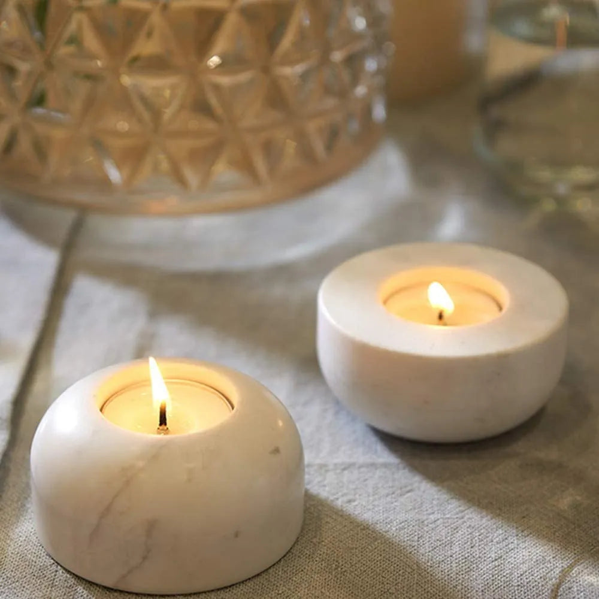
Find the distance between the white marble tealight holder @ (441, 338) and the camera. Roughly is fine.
Approximately 52 cm.
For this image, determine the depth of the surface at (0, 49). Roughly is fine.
Approximately 62 cm.
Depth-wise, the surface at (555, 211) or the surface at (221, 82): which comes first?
The surface at (221, 82).
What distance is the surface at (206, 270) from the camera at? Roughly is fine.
Approximately 66 cm.
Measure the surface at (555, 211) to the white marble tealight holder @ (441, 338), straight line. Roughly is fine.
Approximately 22 cm.
